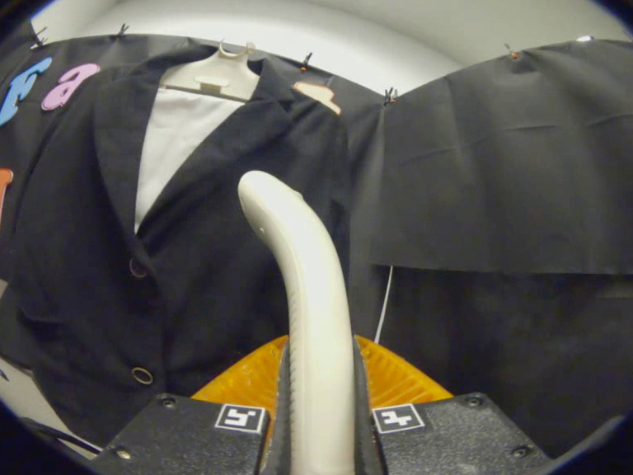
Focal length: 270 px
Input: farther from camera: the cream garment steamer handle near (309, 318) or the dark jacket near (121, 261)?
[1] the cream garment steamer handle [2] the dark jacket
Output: 2
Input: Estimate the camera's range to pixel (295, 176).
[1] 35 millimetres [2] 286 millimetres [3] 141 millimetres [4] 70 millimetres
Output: 2
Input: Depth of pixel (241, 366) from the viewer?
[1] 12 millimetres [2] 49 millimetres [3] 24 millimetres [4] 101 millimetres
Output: 4
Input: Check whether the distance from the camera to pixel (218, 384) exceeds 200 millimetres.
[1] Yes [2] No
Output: 2
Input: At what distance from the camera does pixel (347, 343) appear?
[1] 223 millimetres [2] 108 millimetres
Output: 2
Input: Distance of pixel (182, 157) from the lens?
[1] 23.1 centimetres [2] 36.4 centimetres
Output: 1
